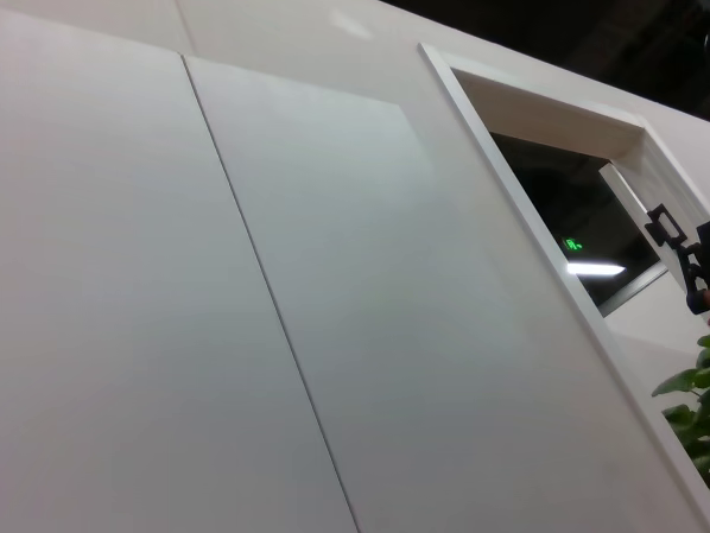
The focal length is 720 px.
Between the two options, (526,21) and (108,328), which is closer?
(108,328)

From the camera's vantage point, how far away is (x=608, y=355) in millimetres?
1208

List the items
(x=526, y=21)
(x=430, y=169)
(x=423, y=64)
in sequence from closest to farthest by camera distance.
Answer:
(x=430, y=169) → (x=423, y=64) → (x=526, y=21)

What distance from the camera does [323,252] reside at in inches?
35.81

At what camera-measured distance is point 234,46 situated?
107.0 cm

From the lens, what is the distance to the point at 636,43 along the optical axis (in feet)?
16.993

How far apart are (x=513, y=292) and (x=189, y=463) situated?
0.670 metres

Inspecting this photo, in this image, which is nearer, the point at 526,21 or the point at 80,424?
the point at 80,424

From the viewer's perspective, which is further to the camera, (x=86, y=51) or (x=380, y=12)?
(x=380, y=12)

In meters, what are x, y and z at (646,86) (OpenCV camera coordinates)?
(2.270, -1.406, 5.622)

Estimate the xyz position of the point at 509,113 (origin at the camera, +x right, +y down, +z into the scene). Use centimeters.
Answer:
(40.1, -39.6, 186.2)

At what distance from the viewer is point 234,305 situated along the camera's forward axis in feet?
2.512

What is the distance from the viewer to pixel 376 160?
1.123 meters

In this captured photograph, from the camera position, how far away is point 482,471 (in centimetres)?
85.8

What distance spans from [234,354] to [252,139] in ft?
1.122

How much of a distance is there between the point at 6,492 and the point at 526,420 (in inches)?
25.88

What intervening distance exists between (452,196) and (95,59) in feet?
1.978

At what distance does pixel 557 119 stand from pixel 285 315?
4.634ft

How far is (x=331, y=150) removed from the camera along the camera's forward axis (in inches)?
41.75

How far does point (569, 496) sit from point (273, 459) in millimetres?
451

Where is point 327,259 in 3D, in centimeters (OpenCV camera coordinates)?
(-3.5, -0.9, 90.7)

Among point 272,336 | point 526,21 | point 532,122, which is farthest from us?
point 526,21

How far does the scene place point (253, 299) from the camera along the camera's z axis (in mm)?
787
